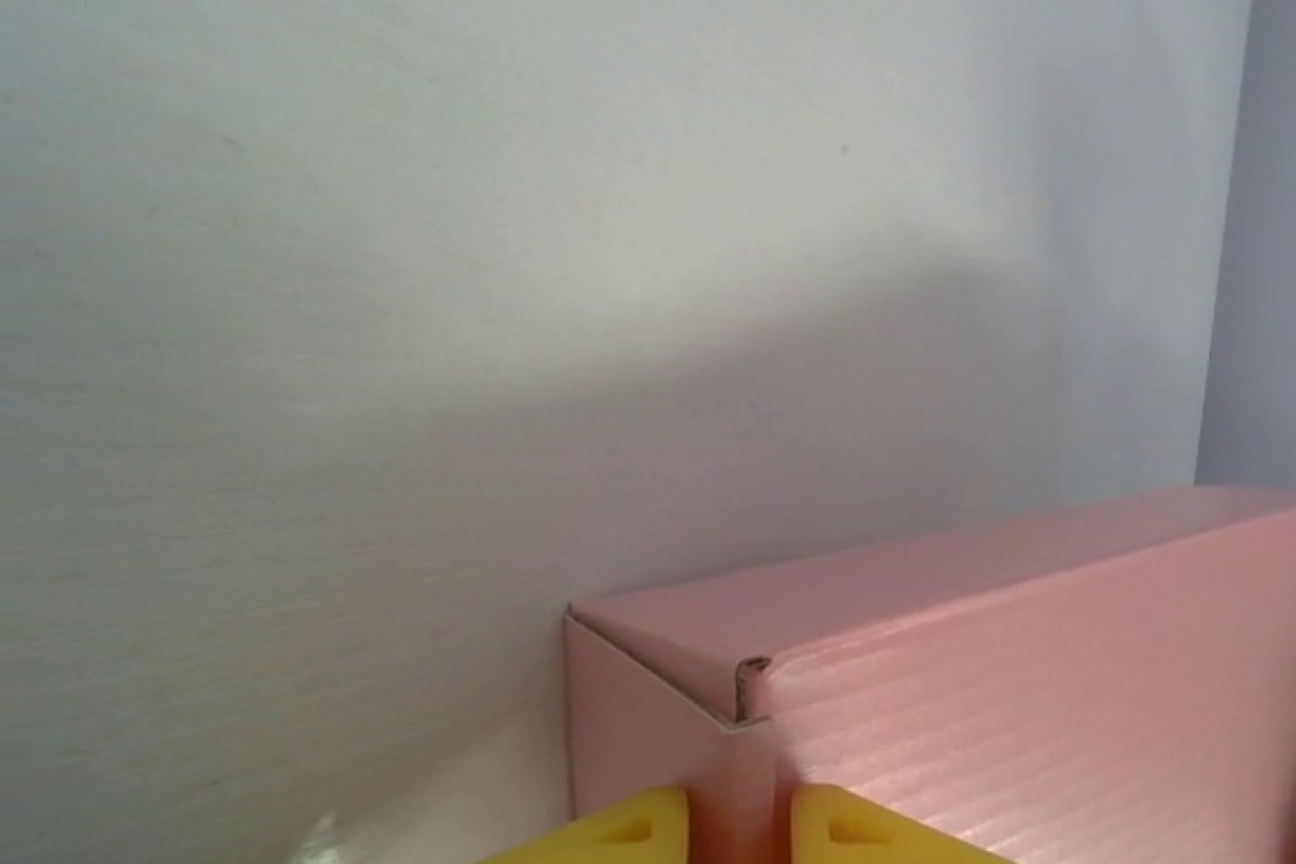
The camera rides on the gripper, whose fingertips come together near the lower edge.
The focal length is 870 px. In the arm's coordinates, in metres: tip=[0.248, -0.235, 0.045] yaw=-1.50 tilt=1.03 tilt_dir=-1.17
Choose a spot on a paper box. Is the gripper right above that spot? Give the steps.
Paper box: pixel (1103, 691)
Where the gripper would land: (523, 768)
Offset right in the image ≈ 0.051 m
Offset up in the image ≈ 0.005 m
Image right, in the arm's axes = (cos(yaw), sin(yaw)) = (cos(-1.50), sin(-1.50)) = (0.071, -0.997)
Image up, in the arm's axes = (-sin(yaw), cos(yaw)) = (0.997, 0.071)
Move = offset right × image right + offset up × image up = 0.051 × (0.071, -0.997) + 0.005 × (0.997, 0.071) = (0.009, -0.050) m
New position = tip + move = (0.248, -0.235) + (0.009, -0.050) = (0.257, -0.285) m
Length of the move = √(0.009² + (-0.050)²) = 0.051 m
Lined up (within 0.02 m)? 0.051 ≥ 0.02, so no
